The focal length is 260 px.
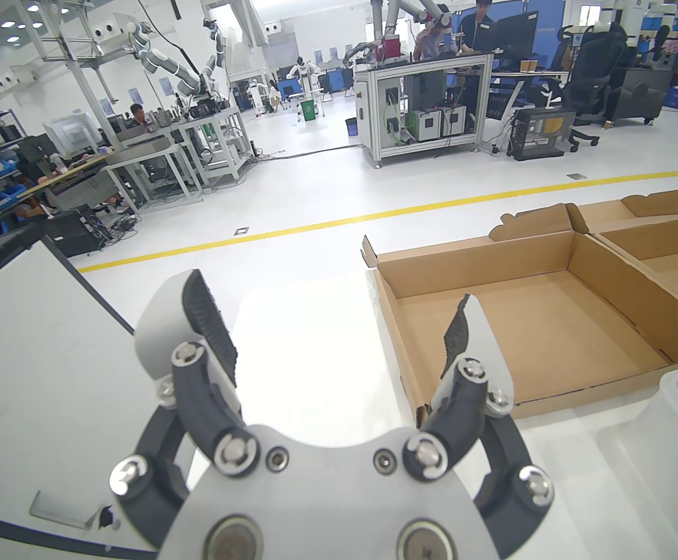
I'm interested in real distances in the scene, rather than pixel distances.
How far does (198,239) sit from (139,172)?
2.139 m

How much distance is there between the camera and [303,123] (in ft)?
17.207

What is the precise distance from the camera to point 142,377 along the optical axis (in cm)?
53.7

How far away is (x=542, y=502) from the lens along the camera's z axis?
5.5 cm

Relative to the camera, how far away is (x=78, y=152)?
284.2cm

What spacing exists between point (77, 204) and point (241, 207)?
1.919 metres

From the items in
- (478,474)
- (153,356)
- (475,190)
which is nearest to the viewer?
(153,356)

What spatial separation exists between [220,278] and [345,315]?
5.246ft

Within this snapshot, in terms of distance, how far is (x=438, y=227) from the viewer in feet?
5.887

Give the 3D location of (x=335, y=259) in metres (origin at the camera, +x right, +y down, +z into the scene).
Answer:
(0.030, -0.163, 1.725)

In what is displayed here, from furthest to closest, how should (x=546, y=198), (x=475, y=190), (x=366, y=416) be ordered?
(x=475, y=190) → (x=546, y=198) → (x=366, y=416)

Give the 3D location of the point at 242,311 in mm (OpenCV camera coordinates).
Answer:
(-158, 50, 455)

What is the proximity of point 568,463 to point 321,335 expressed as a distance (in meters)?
0.305

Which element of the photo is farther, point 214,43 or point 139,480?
point 214,43

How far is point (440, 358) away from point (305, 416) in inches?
7.16

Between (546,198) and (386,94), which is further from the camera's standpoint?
(386,94)

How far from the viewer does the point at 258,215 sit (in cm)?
247.8

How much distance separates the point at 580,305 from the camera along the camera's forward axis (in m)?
0.337

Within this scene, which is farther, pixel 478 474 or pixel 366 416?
pixel 366 416

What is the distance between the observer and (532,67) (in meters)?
2.127

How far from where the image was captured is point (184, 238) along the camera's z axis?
2394 millimetres

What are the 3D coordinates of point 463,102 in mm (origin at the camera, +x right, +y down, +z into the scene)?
(1537, -2090, 2809)

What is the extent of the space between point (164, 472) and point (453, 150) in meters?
3.586
